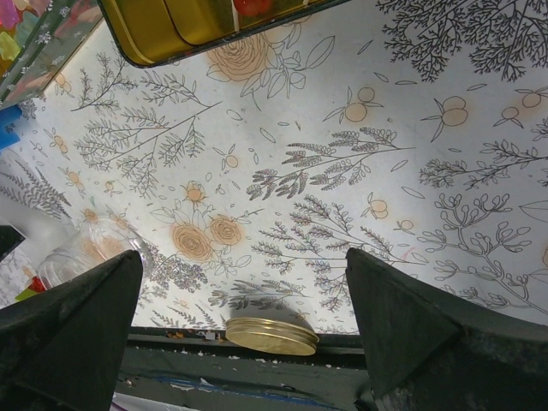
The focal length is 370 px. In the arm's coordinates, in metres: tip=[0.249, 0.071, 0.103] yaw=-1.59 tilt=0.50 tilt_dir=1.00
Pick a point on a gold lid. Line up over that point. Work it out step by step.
Gold lid: at (267, 336)
Spot straight below the gripper: (315, 151)
Gap right in the picture ≈ -0.019 m
Gap up in the picture ≈ -0.164 m
Picture right, in the arm's axes = (cos(yaw), sin(yaw)) = (cos(-1.59), sin(-1.59)) = (-0.019, -1.000)
Picture up, in the arm's axes = (-sin(yaw), cos(yaw)) = (1.000, -0.019)
Move = gap right × picture right + gap up × picture up = -0.019 × (-0.019, -1.000) + (-0.164) × (1.000, -0.019) = (-0.164, 0.022) m
New position = tip + move = (0.249, 0.071) + (-0.164, 0.022) = (0.085, 0.093) m
Distance to move = √((-0.164)² + 0.022²) = 0.165 m
Lined up before the move (within 0.02 m)? 0.165 ≥ 0.02, so no
